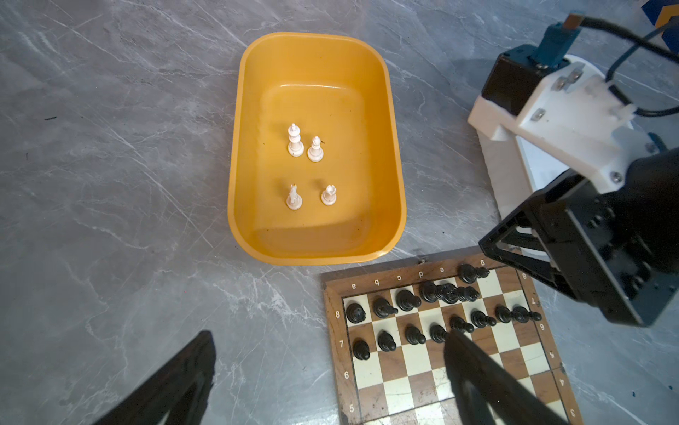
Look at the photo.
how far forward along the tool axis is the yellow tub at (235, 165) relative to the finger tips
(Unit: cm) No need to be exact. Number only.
15
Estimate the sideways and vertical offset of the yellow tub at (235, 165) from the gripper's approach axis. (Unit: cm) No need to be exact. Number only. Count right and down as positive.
-9, -2
